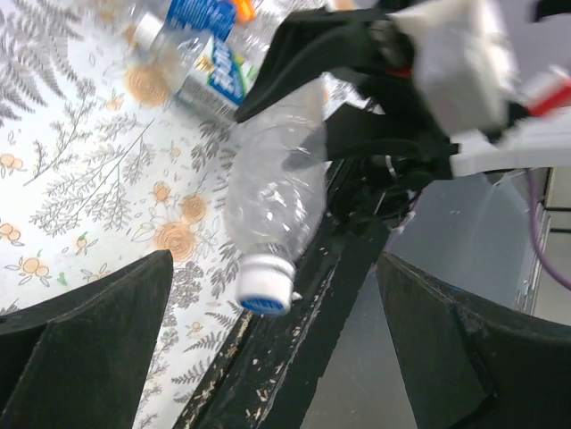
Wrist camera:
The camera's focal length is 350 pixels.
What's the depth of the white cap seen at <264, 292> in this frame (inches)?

Approx. 7.0 inches.

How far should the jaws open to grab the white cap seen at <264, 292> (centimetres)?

Approx. 3.0 centimetres.

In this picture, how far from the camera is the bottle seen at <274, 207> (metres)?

Approx. 0.197 metres.

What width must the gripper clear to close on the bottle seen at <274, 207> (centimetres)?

Approx. 6.0 centimetres.

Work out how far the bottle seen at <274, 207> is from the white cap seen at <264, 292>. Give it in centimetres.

Approx. 4.8 centimetres.

